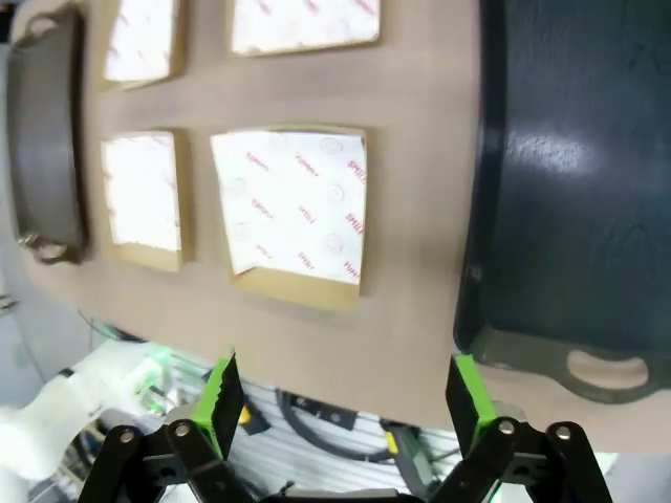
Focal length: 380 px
Q: In this picture, how far from the camera is the black tray, in centimeters?
A: In camera coordinates, the black tray has a depth of 23.4 cm.
Q: Confirm or deny: the paper-lined box is wider than 26 cm. (yes/no)
A: No
Q: Depth to the paper-lined box, please. Use centimeters.
A: From where the picture was taken, the paper-lined box is about 33.0 cm away.
